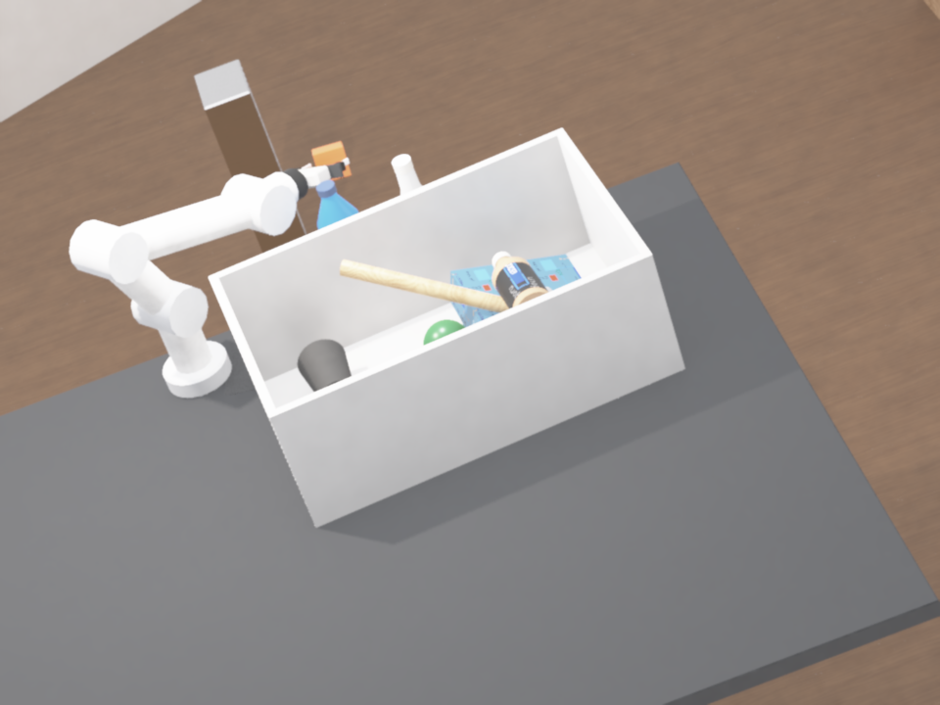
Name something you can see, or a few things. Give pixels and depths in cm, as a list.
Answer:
- cup (323, 364): 402.0 cm

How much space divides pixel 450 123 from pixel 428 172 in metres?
0.198

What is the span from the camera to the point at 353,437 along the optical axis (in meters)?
3.776

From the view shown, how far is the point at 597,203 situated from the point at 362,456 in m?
0.542

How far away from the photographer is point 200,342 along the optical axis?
4149 mm

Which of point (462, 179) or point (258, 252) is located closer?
point (462, 179)

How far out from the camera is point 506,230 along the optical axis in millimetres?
4137

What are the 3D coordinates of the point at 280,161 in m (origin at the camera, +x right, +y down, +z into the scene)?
(-0.469, -0.474, 6.441)

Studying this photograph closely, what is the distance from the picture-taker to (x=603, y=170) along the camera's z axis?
6025 millimetres

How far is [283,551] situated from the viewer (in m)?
3.823

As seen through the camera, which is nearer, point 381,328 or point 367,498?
point 367,498

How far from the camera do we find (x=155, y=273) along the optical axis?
13.268 feet

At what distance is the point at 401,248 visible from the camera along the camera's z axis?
161.21 inches

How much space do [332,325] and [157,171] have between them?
2.528 m

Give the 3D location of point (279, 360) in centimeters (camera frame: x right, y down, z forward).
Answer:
(-30.3, 1.3, 413.9)

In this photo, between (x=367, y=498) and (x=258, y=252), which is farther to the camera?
(x=258, y=252)

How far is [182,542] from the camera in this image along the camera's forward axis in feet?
12.801

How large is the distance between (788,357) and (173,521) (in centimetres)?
95.9
